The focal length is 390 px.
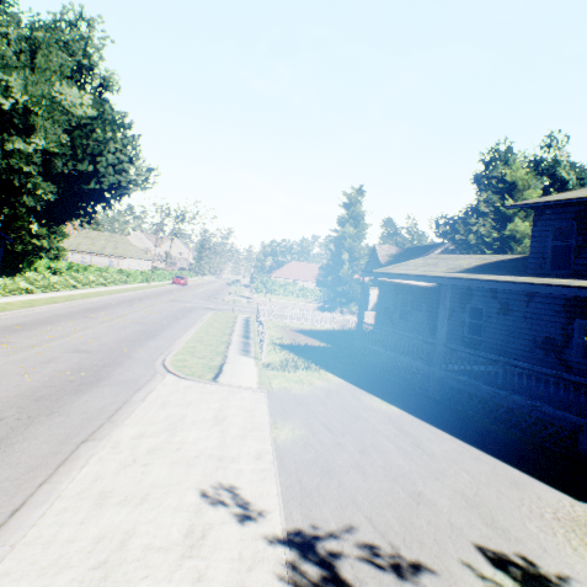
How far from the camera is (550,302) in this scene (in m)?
15.7

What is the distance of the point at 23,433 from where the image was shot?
26.2 ft

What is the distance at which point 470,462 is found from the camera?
9241mm

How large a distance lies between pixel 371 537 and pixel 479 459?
4.61 metres

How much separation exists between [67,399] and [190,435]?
353cm

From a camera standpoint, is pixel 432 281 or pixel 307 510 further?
pixel 432 281

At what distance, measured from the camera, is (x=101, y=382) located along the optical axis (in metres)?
11.6

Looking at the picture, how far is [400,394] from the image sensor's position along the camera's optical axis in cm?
1441

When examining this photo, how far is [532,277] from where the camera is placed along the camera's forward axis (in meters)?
13.4

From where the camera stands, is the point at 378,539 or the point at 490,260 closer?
the point at 378,539

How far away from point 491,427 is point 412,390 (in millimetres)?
3543

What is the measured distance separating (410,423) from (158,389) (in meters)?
7.13

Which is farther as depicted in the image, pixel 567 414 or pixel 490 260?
pixel 490 260

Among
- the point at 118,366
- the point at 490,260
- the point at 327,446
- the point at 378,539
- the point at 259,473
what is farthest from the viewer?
the point at 490,260

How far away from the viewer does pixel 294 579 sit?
5162mm

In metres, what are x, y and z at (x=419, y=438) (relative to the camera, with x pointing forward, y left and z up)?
(10.30, -3.21, -3.63)

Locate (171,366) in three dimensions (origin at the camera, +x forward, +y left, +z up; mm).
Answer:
(13932, 4105, -2386)

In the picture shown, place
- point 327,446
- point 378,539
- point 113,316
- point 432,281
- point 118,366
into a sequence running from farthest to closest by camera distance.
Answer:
point 113,316 → point 432,281 → point 118,366 → point 327,446 → point 378,539

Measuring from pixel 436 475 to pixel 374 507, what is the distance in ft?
6.99

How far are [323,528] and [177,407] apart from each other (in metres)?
5.23

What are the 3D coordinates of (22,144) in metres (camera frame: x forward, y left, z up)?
(23.96, 16.48, 9.19)

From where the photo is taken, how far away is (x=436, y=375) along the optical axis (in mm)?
14422

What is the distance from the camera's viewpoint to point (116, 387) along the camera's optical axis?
1133 centimetres
